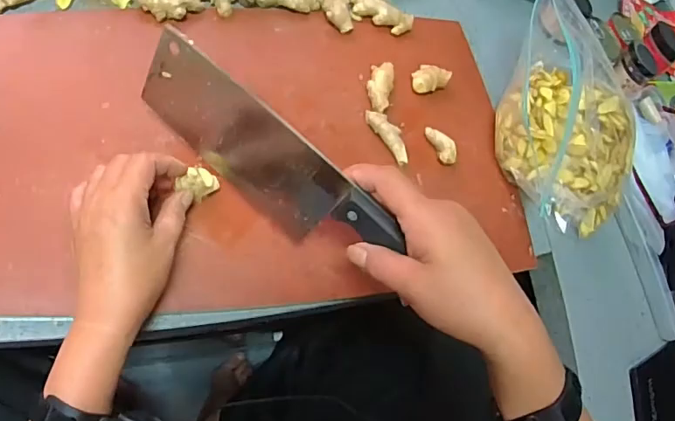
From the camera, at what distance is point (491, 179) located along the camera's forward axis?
543mm

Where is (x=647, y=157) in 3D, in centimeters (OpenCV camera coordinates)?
(44.0, -5.6, 64.8)

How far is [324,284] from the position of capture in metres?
0.45

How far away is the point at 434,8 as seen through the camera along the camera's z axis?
636 mm

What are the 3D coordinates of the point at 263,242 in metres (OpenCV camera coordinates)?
(-0.061, 0.026, 0.439)

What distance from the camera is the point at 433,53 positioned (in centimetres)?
57.8

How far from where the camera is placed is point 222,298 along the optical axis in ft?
1.36

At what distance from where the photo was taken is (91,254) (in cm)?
33.8

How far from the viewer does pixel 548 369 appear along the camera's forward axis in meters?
0.33

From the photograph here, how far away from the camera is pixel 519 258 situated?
1.727ft

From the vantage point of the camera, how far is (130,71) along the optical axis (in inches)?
17.68

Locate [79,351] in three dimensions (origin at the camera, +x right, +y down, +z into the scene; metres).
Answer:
(-0.168, 0.100, 0.325)
